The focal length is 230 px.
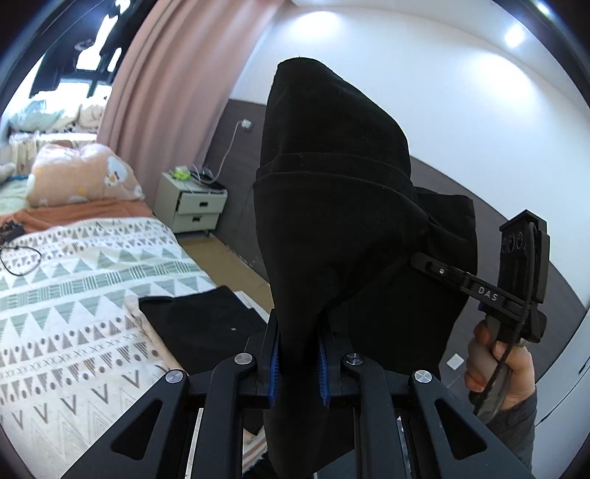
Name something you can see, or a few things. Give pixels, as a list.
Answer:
- black garment [332, 206]
- patterned bed [74, 280]

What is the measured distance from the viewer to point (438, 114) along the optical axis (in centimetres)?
84.1

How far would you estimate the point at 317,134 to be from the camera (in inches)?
4.45

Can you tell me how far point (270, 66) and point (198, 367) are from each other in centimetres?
191.2

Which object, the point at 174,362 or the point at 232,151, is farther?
the point at 232,151

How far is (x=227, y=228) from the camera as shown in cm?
167.6

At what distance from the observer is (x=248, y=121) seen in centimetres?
142.5

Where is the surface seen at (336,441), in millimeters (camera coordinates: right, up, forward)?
(25, -116, 104)

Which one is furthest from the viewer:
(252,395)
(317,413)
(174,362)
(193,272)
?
(193,272)

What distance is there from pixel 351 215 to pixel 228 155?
1.721 metres

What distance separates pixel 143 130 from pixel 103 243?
1041 millimetres

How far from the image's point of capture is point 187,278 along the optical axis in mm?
638

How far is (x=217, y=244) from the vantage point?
5.547 ft

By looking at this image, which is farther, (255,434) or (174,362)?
(174,362)

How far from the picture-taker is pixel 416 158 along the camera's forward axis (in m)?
0.961

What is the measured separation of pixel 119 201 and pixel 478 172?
67.83 inches

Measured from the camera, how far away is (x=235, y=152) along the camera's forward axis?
152.9cm

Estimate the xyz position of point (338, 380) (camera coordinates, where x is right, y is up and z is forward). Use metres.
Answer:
(0.016, -0.046, 0.074)
